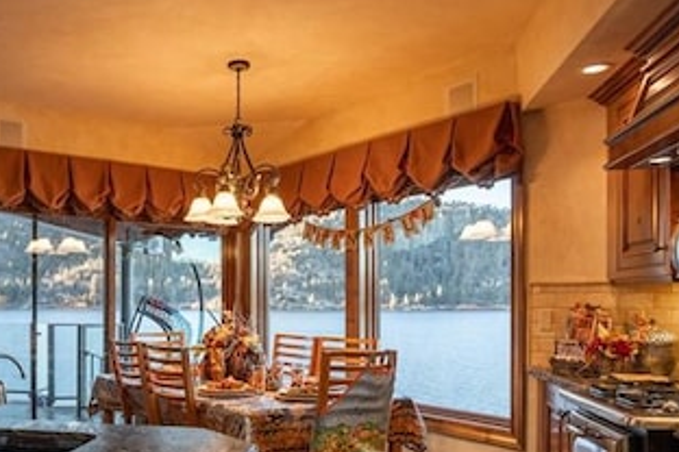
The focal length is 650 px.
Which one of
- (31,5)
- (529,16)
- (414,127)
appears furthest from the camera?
(414,127)

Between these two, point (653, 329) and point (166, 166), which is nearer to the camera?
point (653, 329)

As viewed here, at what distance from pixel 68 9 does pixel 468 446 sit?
3232 mm

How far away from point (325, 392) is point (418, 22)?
6.17ft

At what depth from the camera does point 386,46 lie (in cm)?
380

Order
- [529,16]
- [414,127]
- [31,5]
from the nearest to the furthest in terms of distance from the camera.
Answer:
[31,5] < [529,16] < [414,127]

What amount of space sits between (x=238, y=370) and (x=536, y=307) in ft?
5.37

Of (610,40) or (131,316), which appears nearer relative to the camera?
(610,40)

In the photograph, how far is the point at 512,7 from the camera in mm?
3445

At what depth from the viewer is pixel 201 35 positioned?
3.45 meters

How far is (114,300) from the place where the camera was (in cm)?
474

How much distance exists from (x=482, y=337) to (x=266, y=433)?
5.59 feet

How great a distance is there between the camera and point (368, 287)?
4693 millimetres

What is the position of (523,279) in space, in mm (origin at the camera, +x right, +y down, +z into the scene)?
(969, 314, 3885)

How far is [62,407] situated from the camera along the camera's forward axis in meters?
4.51

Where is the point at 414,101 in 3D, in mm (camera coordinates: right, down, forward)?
(416, -746, 4330)

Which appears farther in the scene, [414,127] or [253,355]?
[414,127]

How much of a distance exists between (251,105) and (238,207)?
1.37 meters

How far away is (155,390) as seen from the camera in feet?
10.3

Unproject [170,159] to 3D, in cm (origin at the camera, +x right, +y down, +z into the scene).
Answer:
(-133, -52, 508)

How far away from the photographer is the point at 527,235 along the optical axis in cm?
389

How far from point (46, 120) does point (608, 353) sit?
375cm

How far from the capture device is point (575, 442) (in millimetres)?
2598
